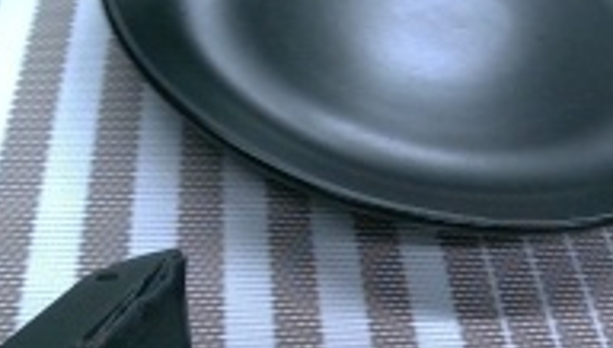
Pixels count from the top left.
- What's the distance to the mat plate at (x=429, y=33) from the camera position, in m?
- 0.243 m
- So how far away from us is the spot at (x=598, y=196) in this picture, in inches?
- 6.9 in
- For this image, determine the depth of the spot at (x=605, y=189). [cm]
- 18.1 cm
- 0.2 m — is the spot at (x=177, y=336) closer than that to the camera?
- yep
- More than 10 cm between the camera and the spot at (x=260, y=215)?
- yep
